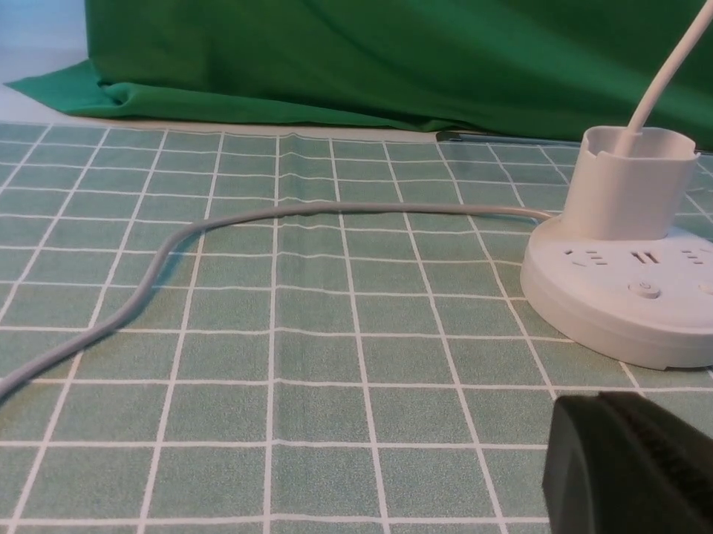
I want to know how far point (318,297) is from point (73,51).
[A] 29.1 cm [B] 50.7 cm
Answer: B
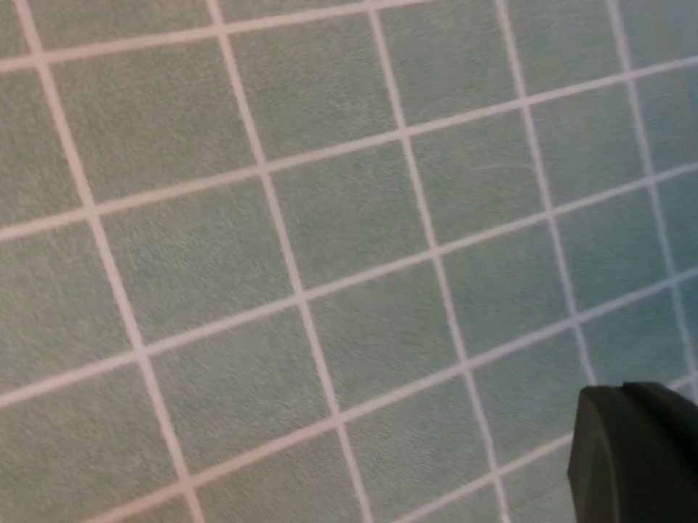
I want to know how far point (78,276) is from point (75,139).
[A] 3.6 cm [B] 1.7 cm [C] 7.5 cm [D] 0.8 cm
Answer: A
